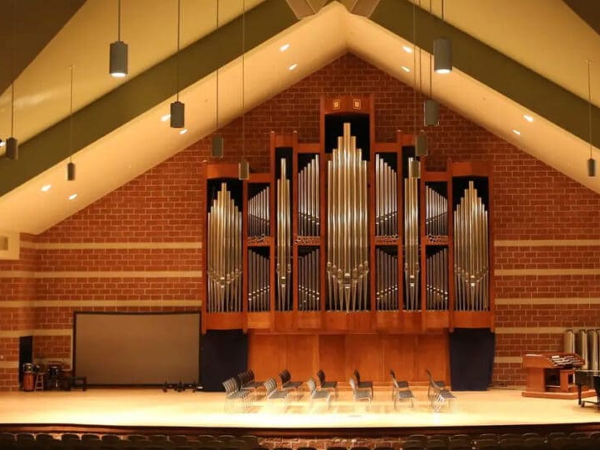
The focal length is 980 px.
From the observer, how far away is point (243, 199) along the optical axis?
1644 cm

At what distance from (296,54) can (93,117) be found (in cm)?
376

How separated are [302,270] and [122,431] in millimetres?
4822

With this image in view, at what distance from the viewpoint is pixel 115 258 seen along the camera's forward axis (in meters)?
17.7

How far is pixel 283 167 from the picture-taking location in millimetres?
16390

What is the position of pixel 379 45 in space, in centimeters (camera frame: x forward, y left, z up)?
(1585, -129, 291)

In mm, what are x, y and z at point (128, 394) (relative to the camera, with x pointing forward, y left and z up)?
(16590, 2871, -2840)

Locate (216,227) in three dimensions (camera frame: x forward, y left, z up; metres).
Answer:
(16.35, 1.38, -0.03)

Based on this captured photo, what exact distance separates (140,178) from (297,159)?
305cm

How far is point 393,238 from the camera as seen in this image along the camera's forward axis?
53.4ft

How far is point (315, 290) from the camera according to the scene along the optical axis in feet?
53.3

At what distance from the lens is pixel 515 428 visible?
12060 mm

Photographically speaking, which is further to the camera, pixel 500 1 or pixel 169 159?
pixel 169 159

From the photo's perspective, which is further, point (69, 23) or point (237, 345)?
point (237, 345)

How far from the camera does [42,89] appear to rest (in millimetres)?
11892

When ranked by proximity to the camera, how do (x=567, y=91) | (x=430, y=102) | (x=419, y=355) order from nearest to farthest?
1. (x=430, y=102)
2. (x=567, y=91)
3. (x=419, y=355)

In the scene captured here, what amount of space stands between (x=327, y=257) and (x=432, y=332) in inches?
90.6

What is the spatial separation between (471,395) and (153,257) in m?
6.09

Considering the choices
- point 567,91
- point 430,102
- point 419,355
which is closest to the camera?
point 430,102

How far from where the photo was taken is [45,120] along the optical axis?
13.3 meters

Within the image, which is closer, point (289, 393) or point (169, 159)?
point (289, 393)

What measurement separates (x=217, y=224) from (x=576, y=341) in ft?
21.7

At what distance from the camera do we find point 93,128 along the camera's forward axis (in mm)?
13648
